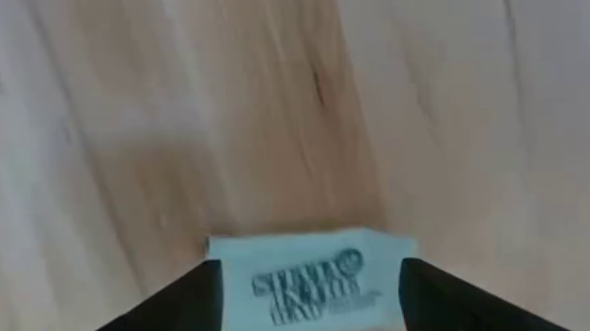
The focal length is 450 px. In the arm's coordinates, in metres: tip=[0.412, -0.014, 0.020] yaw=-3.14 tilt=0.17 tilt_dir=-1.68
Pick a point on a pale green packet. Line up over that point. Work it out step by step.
Pale green packet: at (310, 282)
Spot straight below the gripper: (309, 254)
Error right in the picture: about 0.001 m
Error up in the picture: about -0.009 m
Picture right, in the arm's axes = (cos(yaw), sin(yaw)) = (cos(-3.14), sin(-3.14)) = (-1.000, -0.002)
Picture up, in the arm's axes = (-sin(yaw), cos(yaw)) = (0.002, -1.000)
Move = error right * picture right + error up * picture up = 0.001 * (-1.000, -0.002) + (-0.009) * (0.002, -1.000) = (-0.001, 0.009) m
Target = tip + move = (0.412, -0.014) + (-0.001, 0.009) = (0.411, -0.005) m
Distance to move = sqrt((-0.001)^2 + 0.009^2) = 0.009 m
Lined up to begin with (within 0.02 m)? 0.009 < 0.02, so yes
